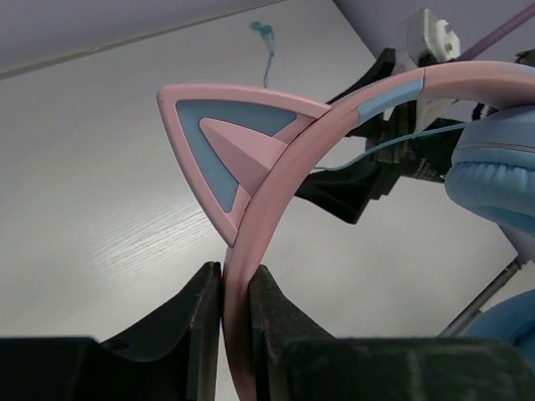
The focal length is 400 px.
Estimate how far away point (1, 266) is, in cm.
49.3
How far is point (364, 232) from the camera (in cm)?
68.8
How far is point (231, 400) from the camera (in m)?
0.528
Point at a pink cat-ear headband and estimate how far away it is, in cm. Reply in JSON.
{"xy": [246, 143], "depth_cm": 12.2}
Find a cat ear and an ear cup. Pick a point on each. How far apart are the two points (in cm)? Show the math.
Cat ear: pixel (229, 131), depth ~ 12.1 cm
Ear cup: pixel (508, 175), depth ~ 12.7 cm
Offset across the image ~ 9.2 cm
Depth offset = 12.7 - 12.1 = 0.6 cm
Total distance = sqrt(offset across the image**2 + depth offset**2) = sqrt(9.2**2 + 0.6**2) = 9.2 cm
